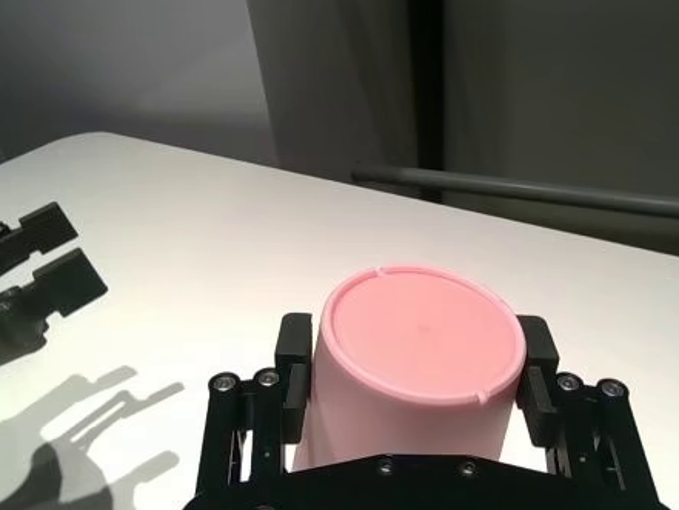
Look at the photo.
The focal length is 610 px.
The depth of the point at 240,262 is 44.6 cm.
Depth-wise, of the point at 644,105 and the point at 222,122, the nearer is the point at 222,122.
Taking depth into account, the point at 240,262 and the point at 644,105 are 61.2 cm apart.
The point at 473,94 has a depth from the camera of 89.2 cm.
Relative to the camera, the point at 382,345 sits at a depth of 15.0 cm.
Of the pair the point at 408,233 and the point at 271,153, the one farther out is the point at 271,153.
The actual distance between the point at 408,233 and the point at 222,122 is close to 30.6 cm.
